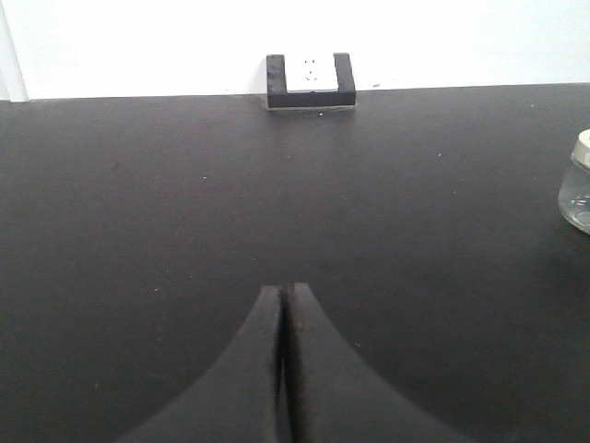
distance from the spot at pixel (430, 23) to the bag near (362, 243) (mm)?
no bag in this image
Find the distance between the black matte worktop near (139, 204) and the camera. Use mm.
roughly 469 millimetres
Which one is deeper in the image, the spot at pixel (541, 401) or the spot at pixel (330, 15)?
the spot at pixel (330, 15)
